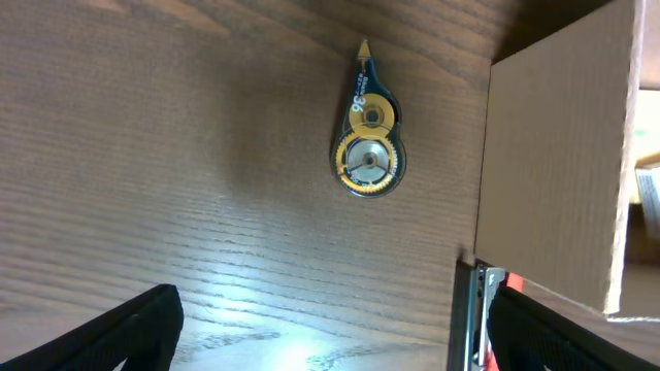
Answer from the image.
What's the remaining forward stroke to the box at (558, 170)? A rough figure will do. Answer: About 84 mm
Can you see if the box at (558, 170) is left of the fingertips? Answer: No
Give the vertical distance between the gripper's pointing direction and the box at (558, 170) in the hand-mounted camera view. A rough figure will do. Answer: Up: 5 mm
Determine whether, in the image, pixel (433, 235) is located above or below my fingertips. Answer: Above
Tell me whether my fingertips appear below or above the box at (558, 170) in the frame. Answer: Below
